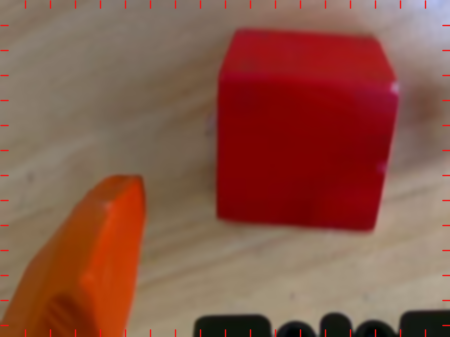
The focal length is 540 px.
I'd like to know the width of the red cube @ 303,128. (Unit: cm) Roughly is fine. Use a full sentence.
The red cube @ 303,128 has a width of 4 cm.
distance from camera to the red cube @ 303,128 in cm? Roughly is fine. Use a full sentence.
The red cube @ 303,128 is at a depth of 12 cm.
